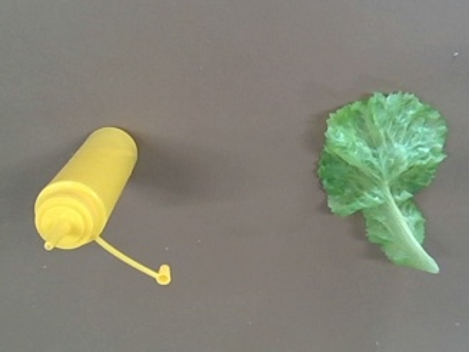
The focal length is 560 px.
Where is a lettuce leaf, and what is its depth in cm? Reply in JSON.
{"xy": [381, 155], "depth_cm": 48.4}
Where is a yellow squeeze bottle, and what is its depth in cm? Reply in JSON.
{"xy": [73, 206], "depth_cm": 35.5}
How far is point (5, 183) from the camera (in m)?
0.507
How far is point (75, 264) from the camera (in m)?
0.540
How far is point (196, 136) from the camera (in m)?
0.494
